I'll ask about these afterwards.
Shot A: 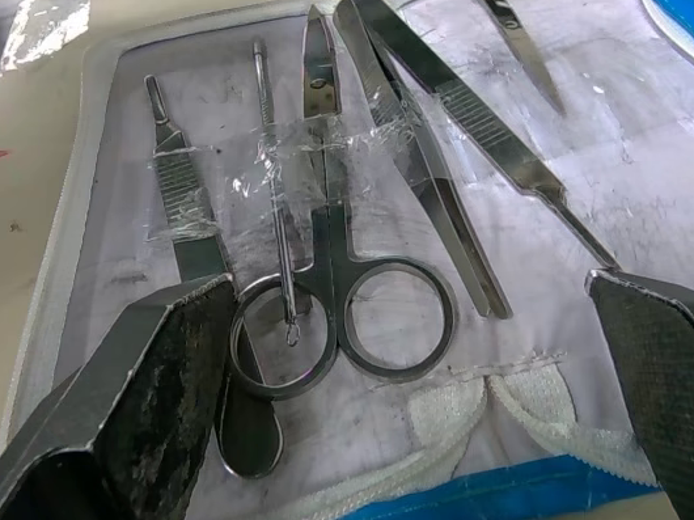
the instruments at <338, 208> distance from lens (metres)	0.119
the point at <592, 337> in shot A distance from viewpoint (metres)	0.099
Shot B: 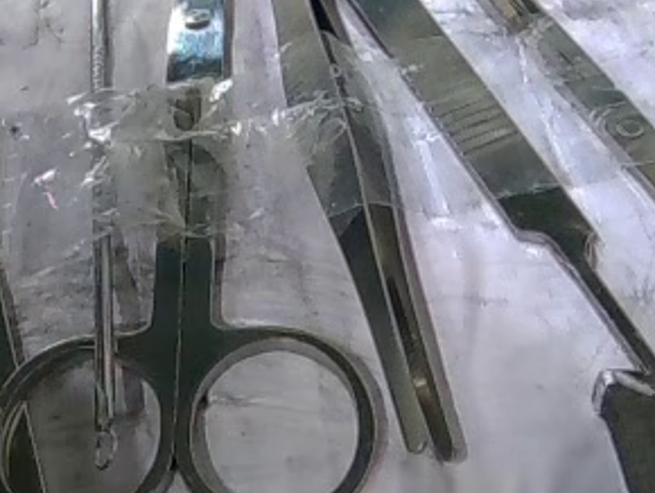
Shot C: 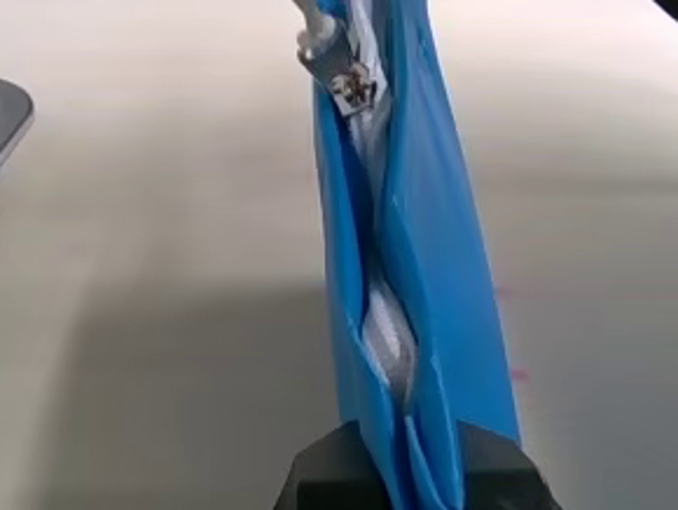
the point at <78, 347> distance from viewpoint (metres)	0.221
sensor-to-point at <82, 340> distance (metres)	0.224
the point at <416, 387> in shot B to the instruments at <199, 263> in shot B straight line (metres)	0.032
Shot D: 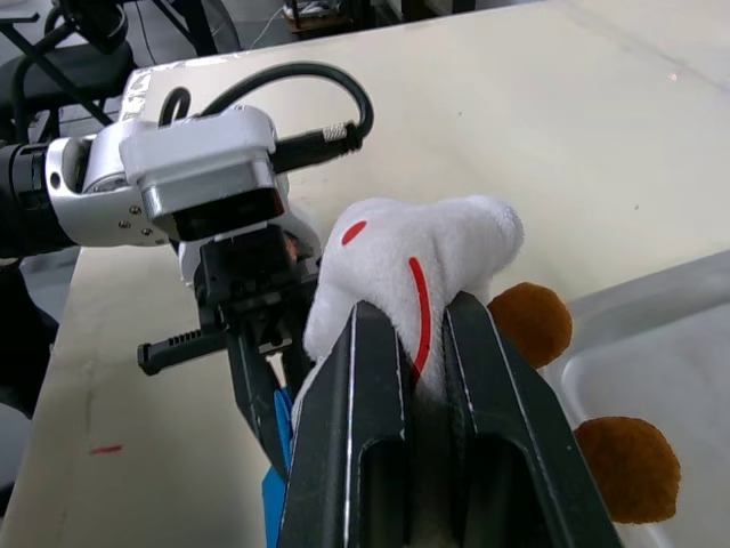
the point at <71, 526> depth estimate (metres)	0.211
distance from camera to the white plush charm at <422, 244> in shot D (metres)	0.085
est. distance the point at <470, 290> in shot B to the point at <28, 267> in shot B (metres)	0.057
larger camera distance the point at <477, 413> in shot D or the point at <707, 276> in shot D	point at <707, 276> in shot D
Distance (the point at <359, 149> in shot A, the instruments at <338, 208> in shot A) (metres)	0.015
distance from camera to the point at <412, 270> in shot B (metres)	0.116
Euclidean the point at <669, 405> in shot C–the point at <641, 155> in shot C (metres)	0.136
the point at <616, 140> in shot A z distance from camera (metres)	0.125
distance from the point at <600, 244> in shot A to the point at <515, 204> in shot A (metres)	0.020
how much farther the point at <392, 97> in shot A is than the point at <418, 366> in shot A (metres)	0.029
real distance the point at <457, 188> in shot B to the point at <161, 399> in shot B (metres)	0.049
